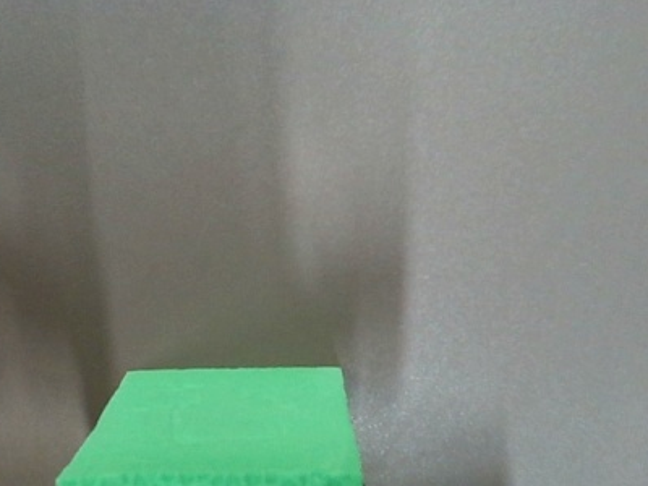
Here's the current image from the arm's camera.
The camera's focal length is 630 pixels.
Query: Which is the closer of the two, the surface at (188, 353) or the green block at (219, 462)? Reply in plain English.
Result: Weighing the surface at (188, 353) against the green block at (219, 462) for camera distance, the nearer is the green block at (219, 462).
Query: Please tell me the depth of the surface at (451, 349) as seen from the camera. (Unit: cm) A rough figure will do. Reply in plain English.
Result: From the viewpoint of this photo, the surface at (451, 349) is 18 centimeters away.
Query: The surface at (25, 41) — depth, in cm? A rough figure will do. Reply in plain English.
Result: Along the camera's viewing axis, the surface at (25, 41) is 16 centimeters out.
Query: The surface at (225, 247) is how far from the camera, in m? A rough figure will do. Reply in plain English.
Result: The camera is separated from the surface at (225, 247) by 0.17 meters.
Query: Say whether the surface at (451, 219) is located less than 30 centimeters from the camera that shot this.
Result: yes
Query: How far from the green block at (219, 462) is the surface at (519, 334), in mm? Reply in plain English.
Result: Measured in 3D, the distance from the surface at (519, 334) to the green block at (219, 462) is 96 millimeters.
